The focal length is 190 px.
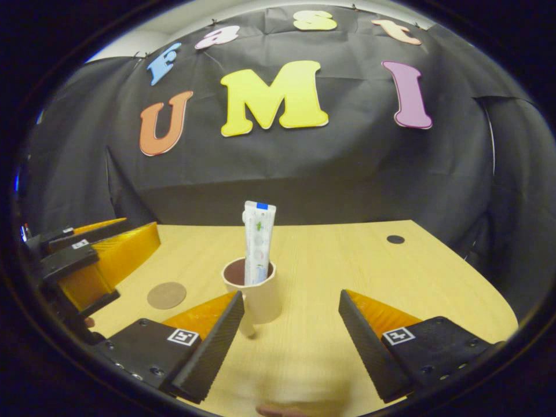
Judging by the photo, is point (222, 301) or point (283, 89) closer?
point (222, 301)

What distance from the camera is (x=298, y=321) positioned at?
239 millimetres

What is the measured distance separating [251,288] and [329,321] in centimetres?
14.7

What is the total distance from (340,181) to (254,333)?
1.624 feet

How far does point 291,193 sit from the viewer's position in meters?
0.573

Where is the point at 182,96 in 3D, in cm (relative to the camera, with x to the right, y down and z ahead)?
(-39.4, -51.3, 53.6)

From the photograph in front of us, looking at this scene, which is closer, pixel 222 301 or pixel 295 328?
pixel 222 301

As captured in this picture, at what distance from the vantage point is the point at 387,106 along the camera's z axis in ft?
1.334

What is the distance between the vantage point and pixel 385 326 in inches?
2.81

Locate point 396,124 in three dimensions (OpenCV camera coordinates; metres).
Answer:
(0.353, -0.297, 0.421)

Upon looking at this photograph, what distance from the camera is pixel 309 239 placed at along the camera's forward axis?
20.21 inches

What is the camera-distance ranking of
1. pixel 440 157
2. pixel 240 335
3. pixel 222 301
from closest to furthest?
pixel 222 301 → pixel 240 335 → pixel 440 157

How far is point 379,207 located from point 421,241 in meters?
0.196

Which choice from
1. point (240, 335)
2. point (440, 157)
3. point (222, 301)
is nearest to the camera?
point (222, 301)

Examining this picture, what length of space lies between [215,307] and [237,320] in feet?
0.076

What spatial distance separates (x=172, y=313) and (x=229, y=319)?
255 millimetres

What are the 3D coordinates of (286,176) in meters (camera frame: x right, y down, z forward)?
(0.027, -0.109, 0.553)

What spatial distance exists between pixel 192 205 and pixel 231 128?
34.3cm

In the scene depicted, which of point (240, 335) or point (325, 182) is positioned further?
point (325, 182)

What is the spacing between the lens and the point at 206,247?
50.5cm

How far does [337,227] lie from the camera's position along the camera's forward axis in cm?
56.7

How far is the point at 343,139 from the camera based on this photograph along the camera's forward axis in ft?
1.594

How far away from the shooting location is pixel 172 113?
21.90 inches
